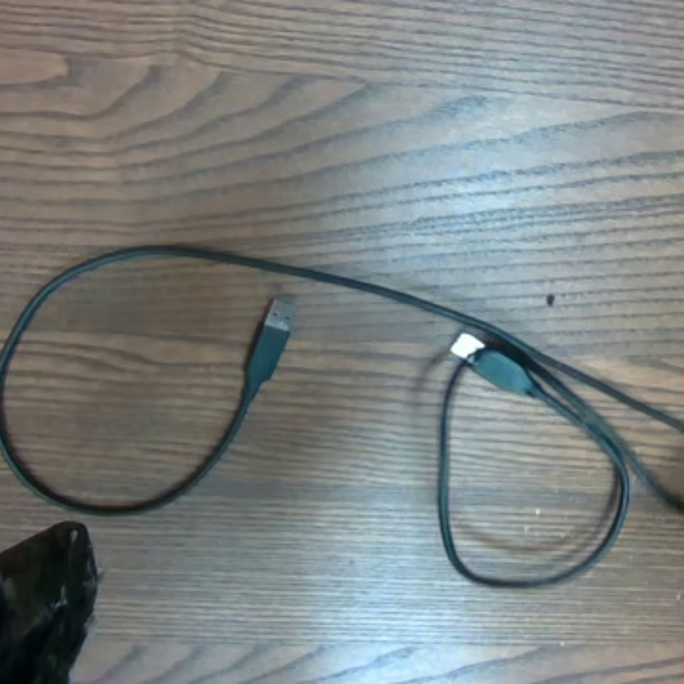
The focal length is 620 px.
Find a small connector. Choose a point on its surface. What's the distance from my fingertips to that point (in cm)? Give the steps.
Where the fingertips would meet: pixel (398, 561), depth ~ 9.5 cm
Small connector: pixel (493, 363), depth ~ 30.3 cm
Ahead = object depth - fingertip depth = 30.3 - 9.5 = 20.8 cm
Right of the fingertips ~ 4.4 cm
Down from the fingertips ~ -2.3 cm
Total distance = sqrt(ahead**2 + right**2 + down**2) = sqrt(20.8**2 + 4.4**2 + (-2.3)**2) = 21.4 cm
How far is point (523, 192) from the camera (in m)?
0.29
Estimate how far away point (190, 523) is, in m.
0.31
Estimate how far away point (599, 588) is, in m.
0.34
